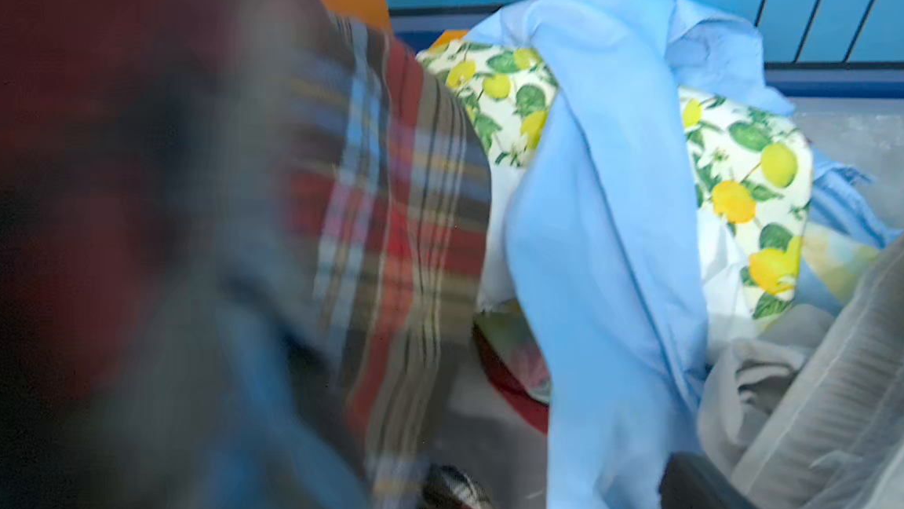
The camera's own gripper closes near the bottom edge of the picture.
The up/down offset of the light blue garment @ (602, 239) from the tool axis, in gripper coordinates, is 7.9 cm down.
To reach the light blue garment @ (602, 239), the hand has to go right.
